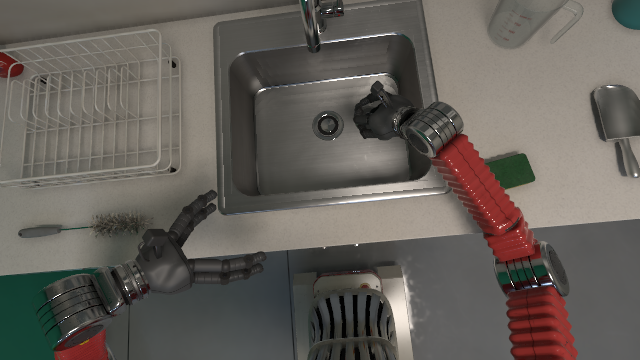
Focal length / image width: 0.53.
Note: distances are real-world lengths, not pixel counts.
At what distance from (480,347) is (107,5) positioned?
5.979 ft

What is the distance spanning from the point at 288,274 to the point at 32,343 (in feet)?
3.325

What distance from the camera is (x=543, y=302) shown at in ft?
1.820

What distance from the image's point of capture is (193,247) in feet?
2.605

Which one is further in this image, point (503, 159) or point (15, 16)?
point (15, 16)

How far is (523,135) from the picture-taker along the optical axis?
778 millimetres

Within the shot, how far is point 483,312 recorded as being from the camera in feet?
5.076

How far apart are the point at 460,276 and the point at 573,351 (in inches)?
43.59

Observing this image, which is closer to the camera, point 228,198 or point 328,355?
point 228,198

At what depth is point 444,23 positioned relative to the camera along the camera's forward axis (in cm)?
84.7

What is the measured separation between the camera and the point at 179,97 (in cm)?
84.4

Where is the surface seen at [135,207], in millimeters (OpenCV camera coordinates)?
(-441, 66, 825)

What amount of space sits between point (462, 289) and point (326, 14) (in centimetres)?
133.1

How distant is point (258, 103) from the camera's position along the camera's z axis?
103.4 cm

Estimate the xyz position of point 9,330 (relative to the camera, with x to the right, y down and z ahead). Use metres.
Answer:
(-1.103, 0.534, 1.225)

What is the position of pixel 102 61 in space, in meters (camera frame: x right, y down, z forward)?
(-0.575, -0.313, 0.912)

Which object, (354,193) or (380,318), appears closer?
(354,193)

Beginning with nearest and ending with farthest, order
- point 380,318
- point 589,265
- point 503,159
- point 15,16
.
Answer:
point 503,159, point 15,16, point 380,318, point 589,265

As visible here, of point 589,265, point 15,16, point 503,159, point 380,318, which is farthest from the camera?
point 589,265

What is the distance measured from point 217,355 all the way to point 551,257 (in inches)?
59.22

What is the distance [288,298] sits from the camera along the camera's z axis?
1.632 meters

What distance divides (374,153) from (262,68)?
1.278 ft

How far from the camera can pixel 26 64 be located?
0.931m
